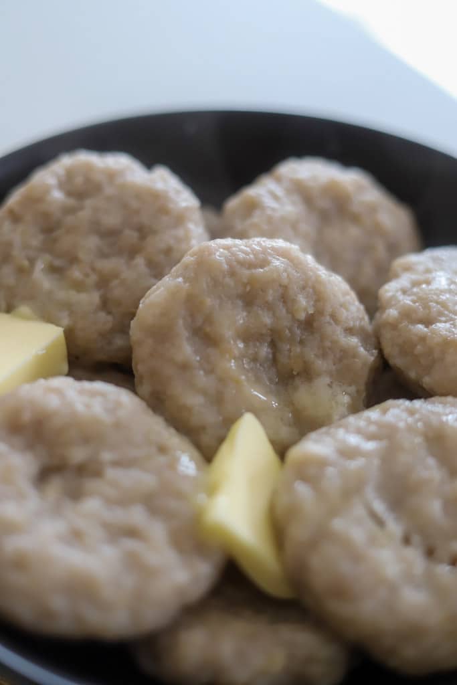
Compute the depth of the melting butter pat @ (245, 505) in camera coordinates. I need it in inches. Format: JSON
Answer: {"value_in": 9.5}
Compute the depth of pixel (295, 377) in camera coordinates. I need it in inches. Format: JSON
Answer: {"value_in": 11.1}
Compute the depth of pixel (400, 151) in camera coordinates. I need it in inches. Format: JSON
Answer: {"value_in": 14.0}
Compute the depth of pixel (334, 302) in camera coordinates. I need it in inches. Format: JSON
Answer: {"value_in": 11.2}
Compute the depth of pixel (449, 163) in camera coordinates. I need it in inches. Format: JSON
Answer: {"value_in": 13.7}
